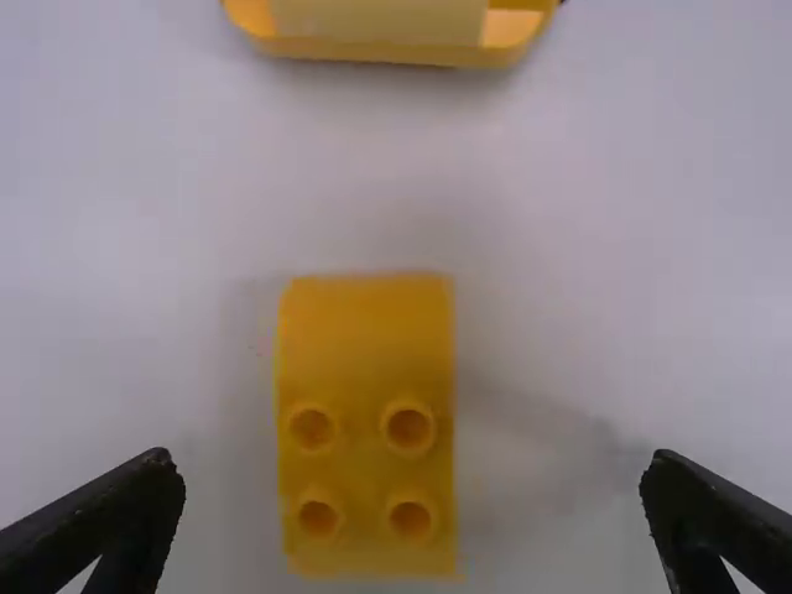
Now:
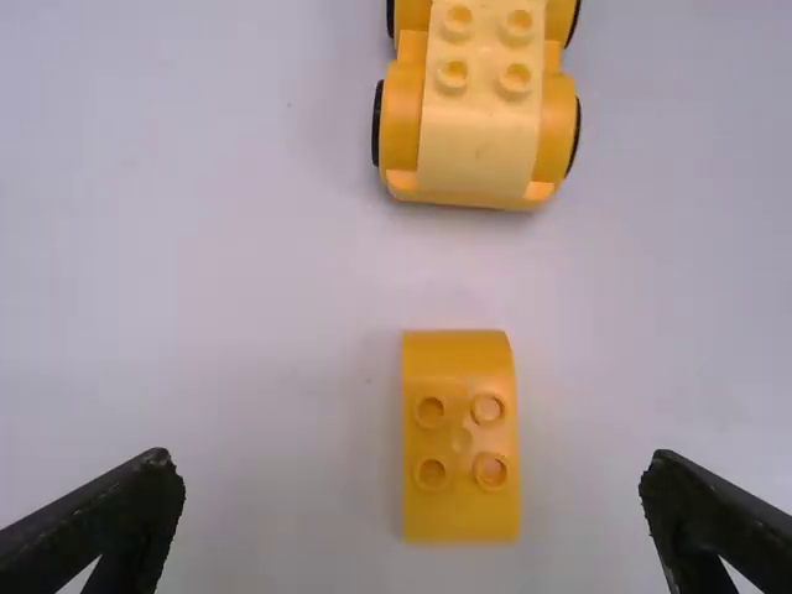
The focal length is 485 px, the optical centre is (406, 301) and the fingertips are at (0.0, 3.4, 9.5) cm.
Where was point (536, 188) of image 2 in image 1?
[505, 25]
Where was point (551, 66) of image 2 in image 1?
out of view
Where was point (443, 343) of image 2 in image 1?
[346, 307]
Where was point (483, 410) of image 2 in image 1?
[399, 421]
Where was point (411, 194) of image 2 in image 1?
[280, 47]
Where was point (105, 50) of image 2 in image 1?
out of view
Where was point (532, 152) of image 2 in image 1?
out of view
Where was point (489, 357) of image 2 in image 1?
[412, 332]
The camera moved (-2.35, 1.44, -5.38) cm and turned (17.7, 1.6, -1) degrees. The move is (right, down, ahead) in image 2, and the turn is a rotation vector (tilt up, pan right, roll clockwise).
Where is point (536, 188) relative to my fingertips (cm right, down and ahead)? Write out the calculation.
Same point in image 1: (505, 25)
Lens distortion: small
Corrected for the turn = (505, 25) rotated by (-17.7, -1.6, 1) degrees = (484, 201)
Disparity in x = 484 - 536 = -52 px
Pixels from centre = 484 - 406 = 78 px
Depth = (focal length * move right - pixels from centre * move ahead) / disparity = (485 * (-2.35) - 78 * (-5.38)) / (-52) = (-1139.75 - (-419.64)) / (-52) = -720.11 / (-52) = 13.8 cm
Right of the camera = (x - centre x) * depth / focal length = (536 - 406) * 13.8 / 485 = 3.7 cm
Down from the camera = (y - centre y) * depth / focal length = (188 - 301) * 13.8 / 485 = -3.2 cm
From the fingertips = (right, down, depth) - fingertips = (3.7, -3.2, 13.8) - (0.0, 3.4, 9.5) = (3.7, -6.6, 4.3) cm
Between the fingers? no
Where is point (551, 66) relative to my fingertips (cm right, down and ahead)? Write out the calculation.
Same point in image 1: out of view, so can't triangulate
Depth by eye ~ 14.2 cm
Right of the camera = (x - centre x) * depth / focal length = (551 - 406) * 14.2 / 485 = 4.2 cm
Down from the camera = (y - centre y) * depth / focal length = (66 - 301) * 14.2 / 485 = -6.9 cm
From the fingertips = (right, down, depth) - fingertips = (4.2, -6.9, 14.2) - (0.0, 3.4, 9.5) = (4.2, -10.3, 4.7) cm
Between the fingers? no
